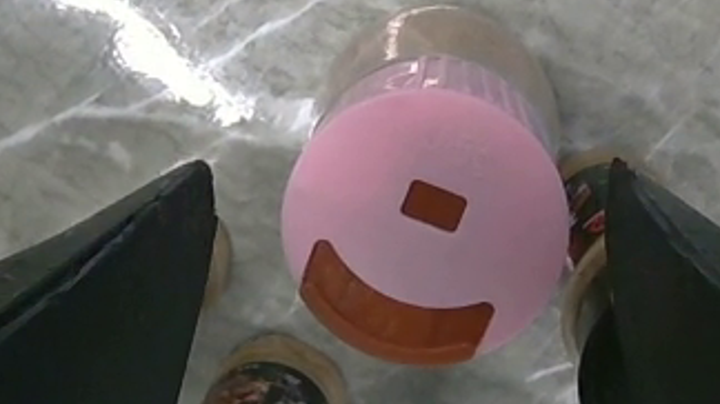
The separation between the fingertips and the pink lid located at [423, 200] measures 1.2 centimeters.
